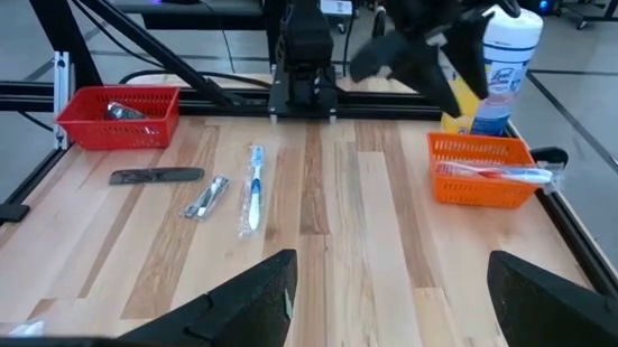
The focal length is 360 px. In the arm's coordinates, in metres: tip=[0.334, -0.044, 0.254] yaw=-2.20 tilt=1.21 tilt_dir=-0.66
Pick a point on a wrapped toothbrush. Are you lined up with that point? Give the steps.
Wrapped toothbrush: pixel (492, 169)
Where the gripper would land, going straight down: below the picture
Gap right in the picture ≈ 0.195 m
Gap up in the picture ≈ 0.346 m
Picture right, in the arm's axes = (cos(yaw), sin(yaw)) = (cos(-2.20), sin(-2.20)) = (-0.589, -0.808)
Picture up, in the arm's axes = (-sin(yaw), cos(yaw)) = (0.808, -0.589)
Move = gap right · picture right + gap up · picture up = 0.195 · (-0.589, -0.808) + 0.346 · (0.808, -0.589) = (0.165, -0.361) m
New position = tip + move = (0.334, -0.044) + (0.165, -0.361) = (0.499, -0.405) m
Length of the move = √(0.165² + (-0.361)²) = 0.397 m
Lined up (within 0.02 m)? 0.397 ≥ 0.02, so no
